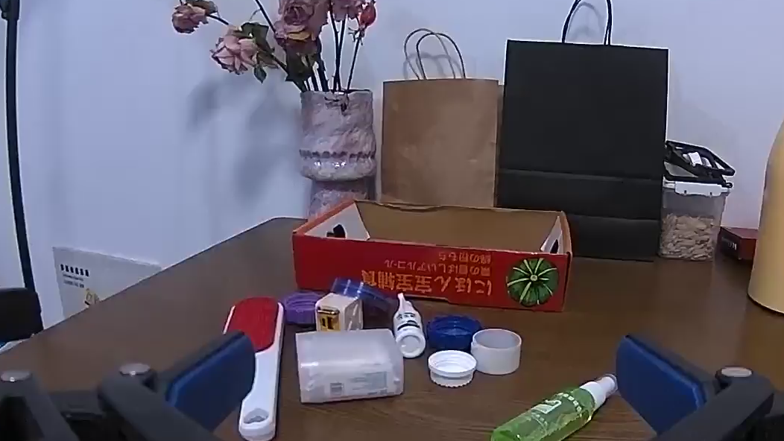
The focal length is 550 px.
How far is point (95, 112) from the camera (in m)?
1.131
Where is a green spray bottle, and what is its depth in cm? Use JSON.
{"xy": [548, 421], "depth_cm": 35.0}
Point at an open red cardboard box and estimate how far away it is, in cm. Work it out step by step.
Pixel: (429, 275)
Opposite edges: (292, 246), (572, 263)
Apparent span = √((572 − 292)² + (263 − 246)²) = 281 px
Real span ≈ 32.4 cm
Distance = focal length × real span / apparent span = 550 × 32.4 / 281 = 63.4 cm
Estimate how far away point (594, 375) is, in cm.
46.5
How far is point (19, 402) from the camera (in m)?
0.065
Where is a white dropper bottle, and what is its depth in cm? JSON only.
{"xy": [411, 328], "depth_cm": 49.7}
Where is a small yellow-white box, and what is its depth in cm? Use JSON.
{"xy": [337, 311], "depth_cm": 51.0}
